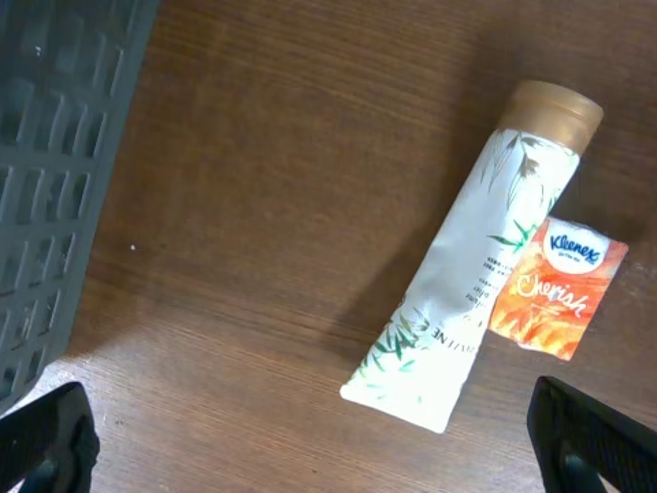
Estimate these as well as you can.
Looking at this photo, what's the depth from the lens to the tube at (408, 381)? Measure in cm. 26.4
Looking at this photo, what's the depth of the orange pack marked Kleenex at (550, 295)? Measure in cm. 25.6
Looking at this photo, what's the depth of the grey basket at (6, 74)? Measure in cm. 17.3
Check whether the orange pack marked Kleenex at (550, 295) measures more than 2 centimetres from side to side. yes
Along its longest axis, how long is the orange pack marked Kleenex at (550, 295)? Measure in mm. 78
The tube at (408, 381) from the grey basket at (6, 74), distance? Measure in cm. 24.8
